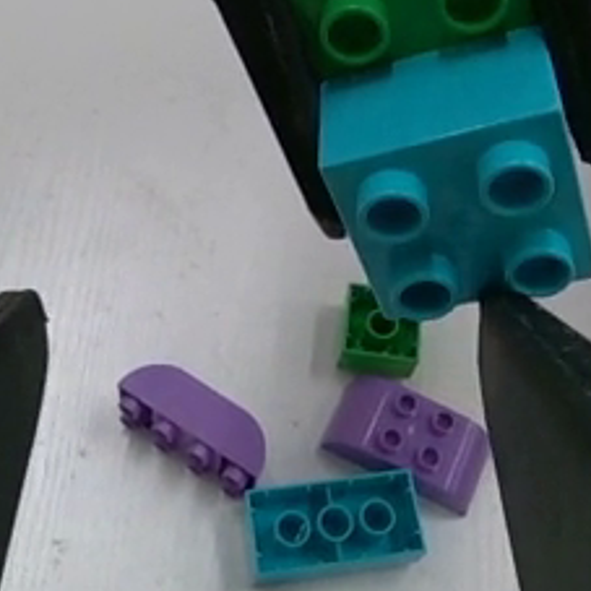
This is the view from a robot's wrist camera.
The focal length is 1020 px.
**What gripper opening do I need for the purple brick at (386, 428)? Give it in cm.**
3.0cm

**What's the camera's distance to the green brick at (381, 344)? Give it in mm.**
418mm

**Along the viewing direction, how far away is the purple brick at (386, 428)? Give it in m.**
0.395m

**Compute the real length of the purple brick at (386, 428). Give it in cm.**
6.1cm

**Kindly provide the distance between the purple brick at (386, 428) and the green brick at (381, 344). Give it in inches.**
1.5in

